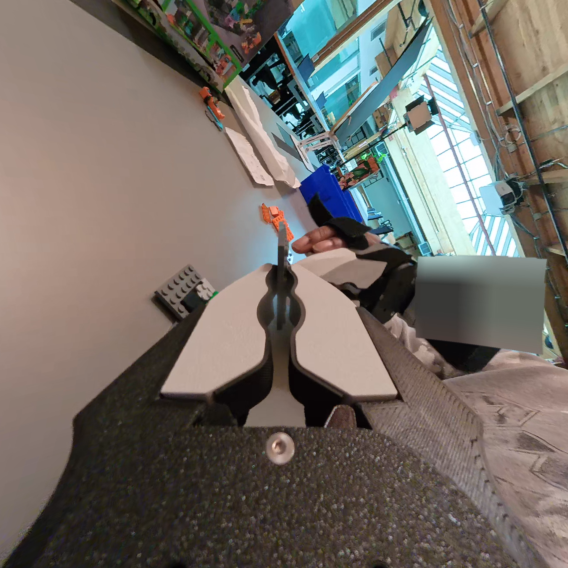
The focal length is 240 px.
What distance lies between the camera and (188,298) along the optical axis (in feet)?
0.582

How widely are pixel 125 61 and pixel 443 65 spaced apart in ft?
22.846

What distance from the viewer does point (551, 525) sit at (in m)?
0.181

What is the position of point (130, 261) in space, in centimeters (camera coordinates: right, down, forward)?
(-10.3, -1.5, 16.0)

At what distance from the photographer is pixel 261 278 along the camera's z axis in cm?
11.1

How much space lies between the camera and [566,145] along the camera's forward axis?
10.374ft

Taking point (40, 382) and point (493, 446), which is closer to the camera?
point (40, 382)

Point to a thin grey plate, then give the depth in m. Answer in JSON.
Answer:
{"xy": [282, 245], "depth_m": 0.117}

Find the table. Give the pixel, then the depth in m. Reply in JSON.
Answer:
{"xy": [92, 184], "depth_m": 0.159}

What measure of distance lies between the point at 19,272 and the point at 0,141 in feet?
0.244

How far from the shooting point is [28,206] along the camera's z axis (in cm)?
12.3

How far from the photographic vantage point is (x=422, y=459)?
0.166 ft

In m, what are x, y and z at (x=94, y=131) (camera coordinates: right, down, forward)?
(-0.140, -0.113, 0.176)

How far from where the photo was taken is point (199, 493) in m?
0.043

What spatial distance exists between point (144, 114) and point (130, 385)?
27.3 cm

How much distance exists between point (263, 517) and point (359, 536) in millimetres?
16

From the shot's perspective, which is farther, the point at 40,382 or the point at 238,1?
the point at 238,1

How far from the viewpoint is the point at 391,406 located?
0.061 m
